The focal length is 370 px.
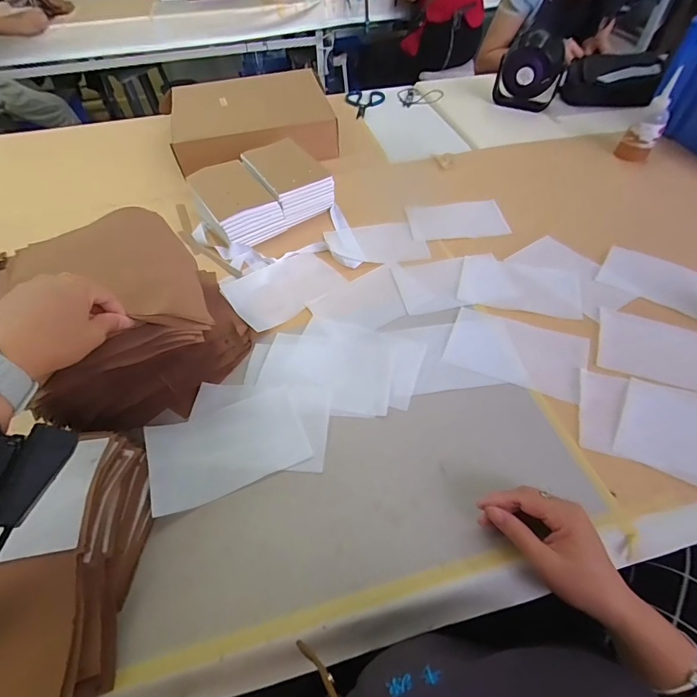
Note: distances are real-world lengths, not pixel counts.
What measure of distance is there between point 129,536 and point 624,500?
509 millimetres

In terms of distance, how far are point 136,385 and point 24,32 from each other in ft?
7.186

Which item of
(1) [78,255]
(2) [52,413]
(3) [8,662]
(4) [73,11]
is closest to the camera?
(3) [8,662]

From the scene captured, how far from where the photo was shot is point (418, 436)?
456mm

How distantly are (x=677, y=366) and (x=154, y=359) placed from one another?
2.390ft

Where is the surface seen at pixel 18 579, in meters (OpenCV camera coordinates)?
(-0.285, 0.200, 0.327)

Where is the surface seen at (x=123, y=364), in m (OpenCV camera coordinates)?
(-0.241, 0.017, 0.402)

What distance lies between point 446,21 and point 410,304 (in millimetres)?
1964

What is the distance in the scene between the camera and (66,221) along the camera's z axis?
0.805 metres

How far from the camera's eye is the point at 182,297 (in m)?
0.444

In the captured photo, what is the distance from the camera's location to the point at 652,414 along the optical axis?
1.461ft

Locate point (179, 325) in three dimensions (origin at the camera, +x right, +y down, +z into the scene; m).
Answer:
(-0.188, -0.026, 0.417)

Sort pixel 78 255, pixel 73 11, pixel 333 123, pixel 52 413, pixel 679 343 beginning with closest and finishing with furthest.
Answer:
pixel 52 413
pixel 78 255
pixel 679 343
pixel 333 123
pixel 73 11

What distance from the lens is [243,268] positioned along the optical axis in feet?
2.133

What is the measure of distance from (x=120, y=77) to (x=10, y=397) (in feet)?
8.554

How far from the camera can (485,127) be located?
39.07 inches

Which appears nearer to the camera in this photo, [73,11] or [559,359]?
[559,359]

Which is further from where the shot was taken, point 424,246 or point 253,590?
point 424,246

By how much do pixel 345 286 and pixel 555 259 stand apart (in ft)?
1.112

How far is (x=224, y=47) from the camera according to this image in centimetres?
189.0

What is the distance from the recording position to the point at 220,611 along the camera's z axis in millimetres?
367

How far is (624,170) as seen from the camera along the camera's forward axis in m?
0.840

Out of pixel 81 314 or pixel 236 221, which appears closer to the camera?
pixel 81 314
